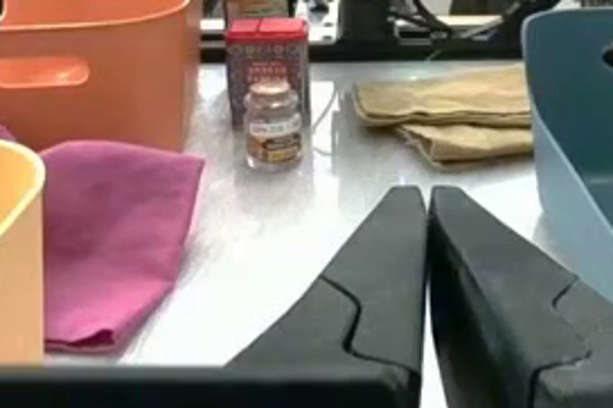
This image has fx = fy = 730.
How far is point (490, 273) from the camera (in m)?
0.08
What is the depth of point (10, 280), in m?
0.23
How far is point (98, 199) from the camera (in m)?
0.41
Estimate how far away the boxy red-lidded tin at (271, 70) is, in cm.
53.3
